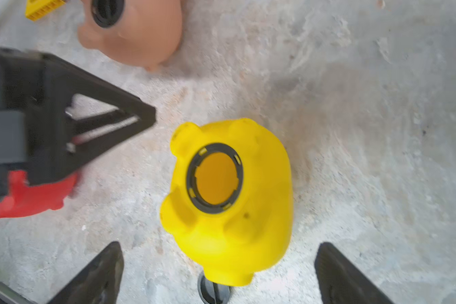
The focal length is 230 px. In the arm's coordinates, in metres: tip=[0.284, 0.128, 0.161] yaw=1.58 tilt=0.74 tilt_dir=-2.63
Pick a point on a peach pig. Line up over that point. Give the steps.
Peach pig: at (146, 23)
Spot straight below the gripper: (254, 222)
Error right in the picture ~ -0.109 m
Error up in the picture ~ 0.159 m
Picture right, in the arm's axes = (cos(yaw), sin(yaw)) = (cos(1.58), sin(1.58)) = (-0.009, 1.000)
Picture up, in the arm's axes = (-sin(yaw), cos(yaw)) = (-1.000, -0.009)
Move = error right * picture right + error up * picture up = -0.109 * (-0.009, 1.000) + 0.159 * (-1.000, -0.009) = (-0.158, -0.110) m
New position = tip + move = (0.284, 0.128) + (-0.158, -0.110) = (0.126, 0.018) m
Length of the move = sqrt((-0.158)**2 + (-0.110)**2) = 0.193 m
Lined up before moving (within 0.02 m)? 0.193 >= 0.02, so no
